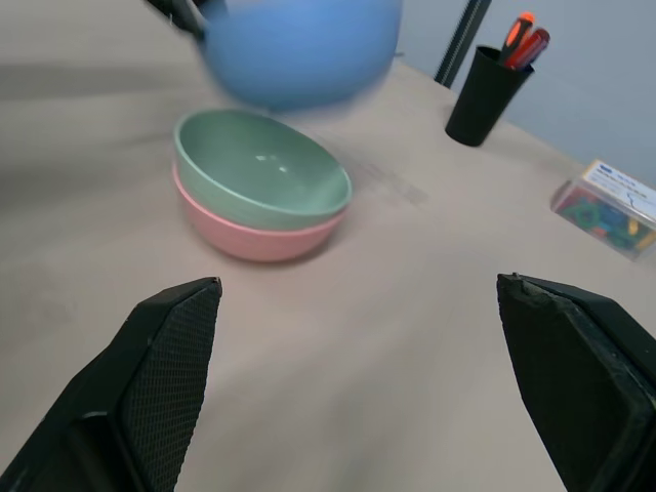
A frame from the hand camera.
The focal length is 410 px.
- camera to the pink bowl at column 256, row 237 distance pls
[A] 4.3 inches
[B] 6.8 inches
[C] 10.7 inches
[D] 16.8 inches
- C
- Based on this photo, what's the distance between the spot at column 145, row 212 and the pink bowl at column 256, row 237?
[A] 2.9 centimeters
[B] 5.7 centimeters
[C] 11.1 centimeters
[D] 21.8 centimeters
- C
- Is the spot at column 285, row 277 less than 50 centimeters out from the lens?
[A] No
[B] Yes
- B
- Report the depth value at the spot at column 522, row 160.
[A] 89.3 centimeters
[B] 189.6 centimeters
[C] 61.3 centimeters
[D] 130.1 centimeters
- C
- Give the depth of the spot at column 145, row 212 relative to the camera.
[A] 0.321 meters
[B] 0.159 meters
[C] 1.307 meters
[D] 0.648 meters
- A
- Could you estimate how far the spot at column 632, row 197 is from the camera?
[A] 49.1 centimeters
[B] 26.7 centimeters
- A
